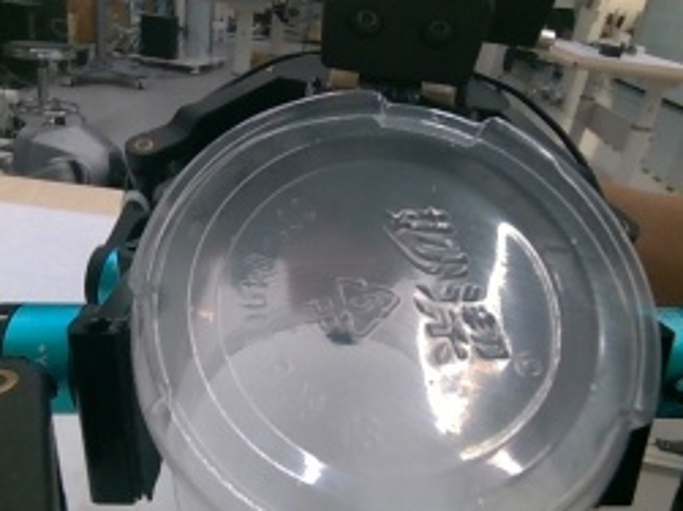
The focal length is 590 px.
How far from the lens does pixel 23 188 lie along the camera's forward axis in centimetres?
58.3

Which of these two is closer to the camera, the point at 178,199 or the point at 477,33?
the point at 178,199

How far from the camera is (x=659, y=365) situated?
88 millimetres

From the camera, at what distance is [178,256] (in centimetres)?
8.8

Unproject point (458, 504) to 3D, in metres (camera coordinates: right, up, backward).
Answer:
(0.015, -0.033, -0.079)

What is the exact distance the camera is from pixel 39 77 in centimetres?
256.7

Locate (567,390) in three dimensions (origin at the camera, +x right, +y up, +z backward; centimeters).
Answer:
(3.2, -1.9, -8.7)

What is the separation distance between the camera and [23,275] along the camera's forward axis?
40.6 centimetres

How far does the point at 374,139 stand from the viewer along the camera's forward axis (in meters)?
0.097

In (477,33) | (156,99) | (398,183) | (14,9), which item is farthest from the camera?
(156,99)

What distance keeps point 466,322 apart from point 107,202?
549 millimetres

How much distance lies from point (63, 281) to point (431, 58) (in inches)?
13.32

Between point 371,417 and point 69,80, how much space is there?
3.996 metres

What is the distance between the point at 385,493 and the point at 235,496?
2.0 centimetres

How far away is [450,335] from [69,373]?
0.057 metres

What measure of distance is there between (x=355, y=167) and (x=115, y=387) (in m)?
0.050

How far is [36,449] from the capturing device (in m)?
0.057

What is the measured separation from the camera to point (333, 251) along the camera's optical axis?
93mm

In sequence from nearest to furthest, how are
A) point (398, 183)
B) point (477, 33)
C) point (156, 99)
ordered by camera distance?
point (398, 183)
point (477, 33)
point (156, 99)

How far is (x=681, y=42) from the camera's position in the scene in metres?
4.870

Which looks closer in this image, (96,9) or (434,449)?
(434,449)

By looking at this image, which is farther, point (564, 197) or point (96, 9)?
point (96, 9)

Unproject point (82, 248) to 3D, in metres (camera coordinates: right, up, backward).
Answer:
(-0.209, 0.006, -0.460)
